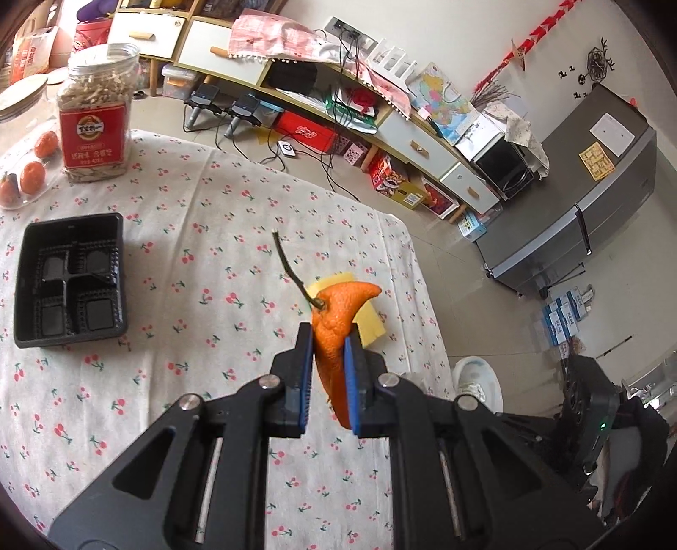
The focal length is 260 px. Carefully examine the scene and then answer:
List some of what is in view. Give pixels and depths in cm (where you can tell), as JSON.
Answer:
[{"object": "orange peel", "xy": [339, 326], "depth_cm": 10.3}, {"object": "empty black tray", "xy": [70, 279]}, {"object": "red-labelled seed jar", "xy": [95, 114]}, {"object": "cherry-print tablecloth", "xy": [203, 262], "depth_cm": 23.9}]

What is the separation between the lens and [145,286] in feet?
0.621

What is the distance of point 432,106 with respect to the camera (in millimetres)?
1082

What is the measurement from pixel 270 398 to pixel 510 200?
1.932 metres

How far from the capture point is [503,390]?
974mm

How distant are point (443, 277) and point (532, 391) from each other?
1.139 metres

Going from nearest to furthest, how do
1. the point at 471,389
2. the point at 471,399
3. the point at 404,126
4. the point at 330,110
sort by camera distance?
the point at 471,399 → the point at 471,389 → the point at 330,110 → the point at 404,126

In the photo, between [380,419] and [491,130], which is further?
[491,130]

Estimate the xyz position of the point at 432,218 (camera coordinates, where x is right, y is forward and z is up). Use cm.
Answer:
(62.5, 144.1, 28.6)

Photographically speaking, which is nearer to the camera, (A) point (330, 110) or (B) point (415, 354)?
(B) point (415, 354)

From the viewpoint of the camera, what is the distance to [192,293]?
0.711ft

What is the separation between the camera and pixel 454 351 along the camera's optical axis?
90.5 centimetres

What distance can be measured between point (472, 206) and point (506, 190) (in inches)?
10.06

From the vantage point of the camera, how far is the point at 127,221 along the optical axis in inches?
8.06

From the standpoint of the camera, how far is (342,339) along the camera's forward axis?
0.102 metres

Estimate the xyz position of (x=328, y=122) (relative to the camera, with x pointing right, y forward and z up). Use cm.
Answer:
(0.3, 104.9, 64.7)

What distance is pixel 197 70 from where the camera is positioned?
0.704 metres

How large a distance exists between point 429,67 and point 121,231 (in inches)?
56.12
